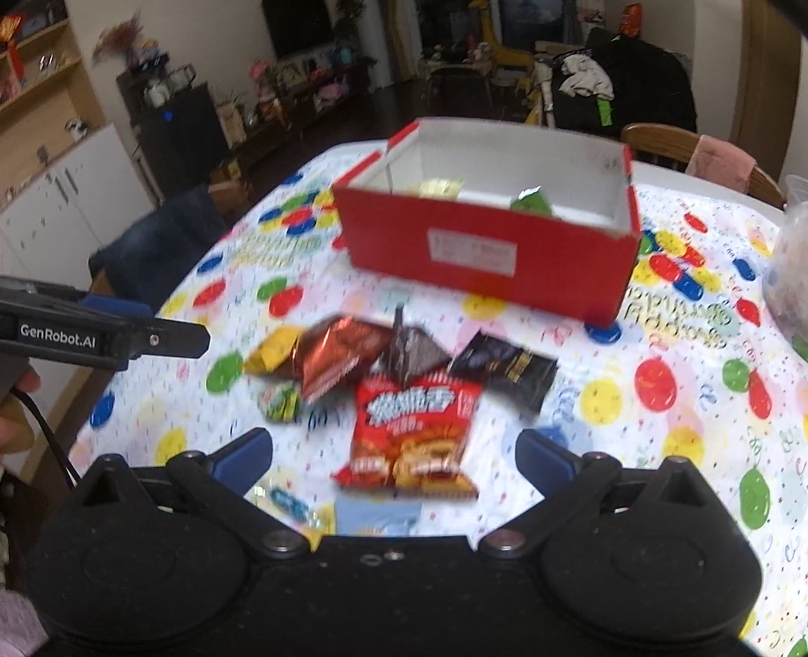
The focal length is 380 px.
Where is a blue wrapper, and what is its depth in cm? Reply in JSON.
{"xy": [376, 516], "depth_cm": 23.4}
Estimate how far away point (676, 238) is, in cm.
37.9
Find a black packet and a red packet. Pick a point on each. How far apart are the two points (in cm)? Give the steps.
Black packet: pixel (505, 369), depth ~ 27.1 cm
Red packet: pixel (417, 435), depth ~ 24.8 cm
Gap across the image ~ 7.9 cm
Depth gap = 27.1 - 24.8 = 2.3 cm
Distance = sqrt(gap across the image**2 + depth gap**2) = sqrt(7.9**2 + 2.3**2) = 8.2 cm
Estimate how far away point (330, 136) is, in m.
2.839
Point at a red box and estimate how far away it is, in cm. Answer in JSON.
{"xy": [485, 253], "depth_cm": 31.4}
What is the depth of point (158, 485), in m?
0.073
